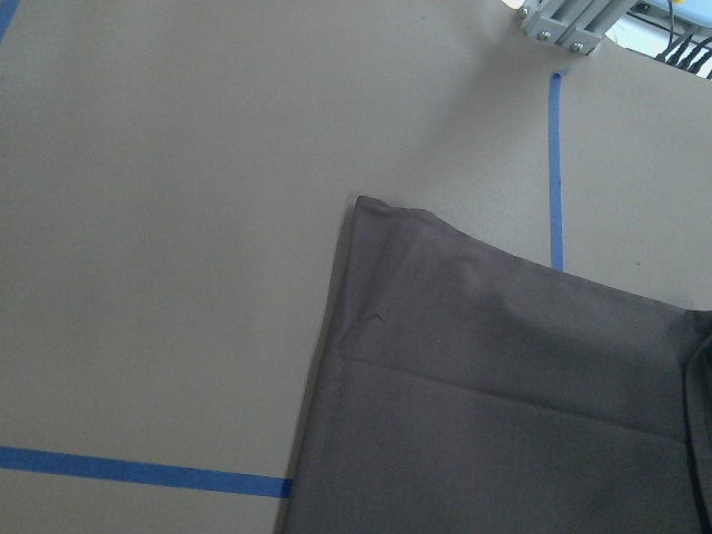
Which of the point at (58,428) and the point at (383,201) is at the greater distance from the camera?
The point at (383,201)
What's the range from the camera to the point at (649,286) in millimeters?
402 mm
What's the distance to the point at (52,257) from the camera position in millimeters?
292 mm
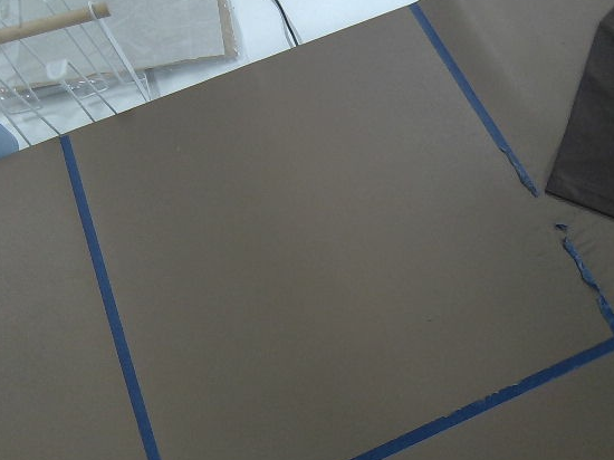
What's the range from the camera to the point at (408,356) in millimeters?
447 mm
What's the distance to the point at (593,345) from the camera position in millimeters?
441 mm
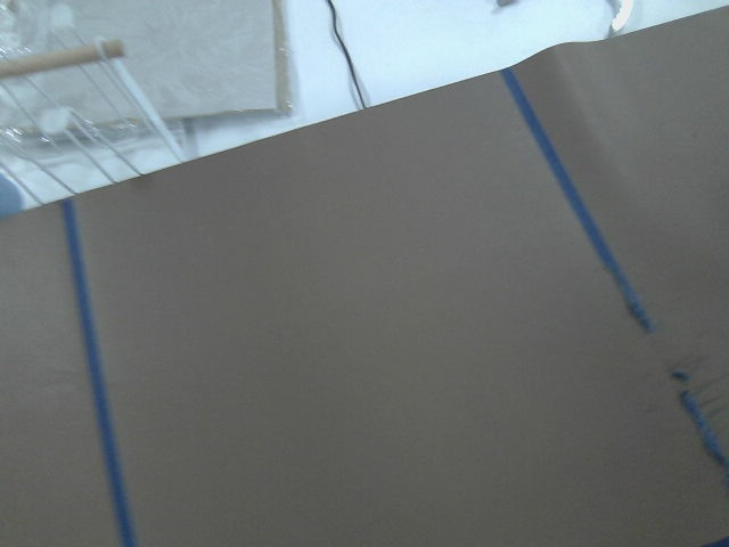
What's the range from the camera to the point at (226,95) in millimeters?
536 mm
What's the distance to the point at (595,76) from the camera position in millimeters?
449 mm
